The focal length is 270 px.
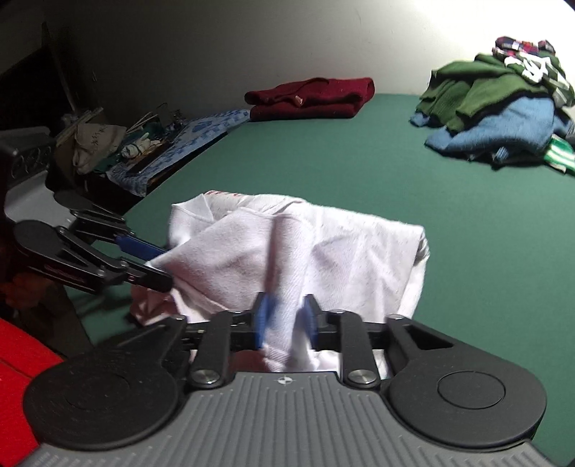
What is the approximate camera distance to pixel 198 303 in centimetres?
19.1

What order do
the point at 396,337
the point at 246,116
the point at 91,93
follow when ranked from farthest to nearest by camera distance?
the point at 91,93, the point at 246,116, the point at 396,337

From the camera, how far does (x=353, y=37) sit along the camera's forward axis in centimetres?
54.8

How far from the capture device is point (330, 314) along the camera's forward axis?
10.0 cm

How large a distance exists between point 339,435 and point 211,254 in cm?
15.5

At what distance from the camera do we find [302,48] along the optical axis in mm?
640

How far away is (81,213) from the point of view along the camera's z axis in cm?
20.0

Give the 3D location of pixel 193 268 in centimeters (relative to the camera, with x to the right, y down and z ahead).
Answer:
(-6.9, 2.4, 18.6)

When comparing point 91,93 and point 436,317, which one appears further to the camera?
point 91,93

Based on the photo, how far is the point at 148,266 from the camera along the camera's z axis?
21.5 centimetres

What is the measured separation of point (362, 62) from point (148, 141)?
28.82 inches

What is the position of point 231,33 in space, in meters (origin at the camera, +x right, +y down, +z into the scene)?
(-0.185, -0.668, 0.693)

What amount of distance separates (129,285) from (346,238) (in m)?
0.277

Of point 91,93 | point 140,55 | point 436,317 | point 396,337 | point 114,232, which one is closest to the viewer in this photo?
point 396,337

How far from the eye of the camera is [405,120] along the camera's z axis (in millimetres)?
460

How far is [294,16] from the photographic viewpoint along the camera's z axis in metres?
0.572

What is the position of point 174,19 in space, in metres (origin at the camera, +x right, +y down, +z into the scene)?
(-0.441, -0.841, 0.724)

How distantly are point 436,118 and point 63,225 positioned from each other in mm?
549

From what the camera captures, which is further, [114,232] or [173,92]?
[173,92]

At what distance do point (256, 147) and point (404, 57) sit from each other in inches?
17.69

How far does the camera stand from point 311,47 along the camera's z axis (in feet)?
2.052

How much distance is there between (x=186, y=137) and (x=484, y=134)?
2.553ft
